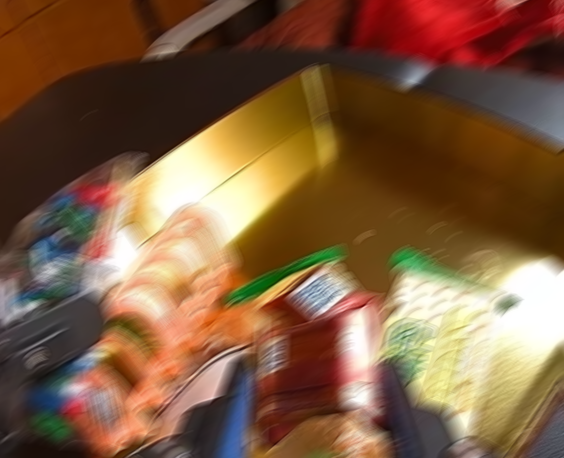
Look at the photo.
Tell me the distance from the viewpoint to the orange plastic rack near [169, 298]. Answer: The orange plastic rack near [169, 298] sits 18.9 cm from the camera.
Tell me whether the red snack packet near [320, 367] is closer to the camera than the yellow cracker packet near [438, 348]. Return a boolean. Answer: true
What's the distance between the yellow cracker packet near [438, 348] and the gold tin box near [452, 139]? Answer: The vector from the yellow cracker packet near [438, 348] to the gold tin box near [452, 139] has a length of 16.7 cm.
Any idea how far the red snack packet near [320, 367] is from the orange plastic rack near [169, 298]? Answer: The actual distance between the red snack packet near [320, 367] and the orange plastic rack near [169, 298] is close to 10.7 cm.
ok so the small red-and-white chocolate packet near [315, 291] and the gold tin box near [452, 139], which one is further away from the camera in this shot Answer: Comparing how far the small red-and-white chocolate packet near [315, 291] and the gold tin box near [452, 139] are from the camera, the farther is the gold tin box.
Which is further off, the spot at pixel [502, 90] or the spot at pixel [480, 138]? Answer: Between the spot at pixel [502, 90] and the spot at pixel [480, 138], the greater distance from the camera belongs to the spot at pixel [502, 90].
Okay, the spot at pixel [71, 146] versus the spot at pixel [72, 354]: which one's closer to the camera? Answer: Of the spot at pixel [71, 146] and the spot at pixel [72, 354], nearest the camera position is the spot at pixel [72, 354].
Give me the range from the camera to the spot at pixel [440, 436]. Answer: Measured from the camera, the spot at pixel [440, 436] is 7.8 cm away.
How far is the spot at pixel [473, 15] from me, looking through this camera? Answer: As far as I can tell, the spot at pixel [473, 15] is 52.9 cm from the camera.
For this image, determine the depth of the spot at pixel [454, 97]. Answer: The camera is separated from the spot at pixel [454, 97] by 35.8 cm.
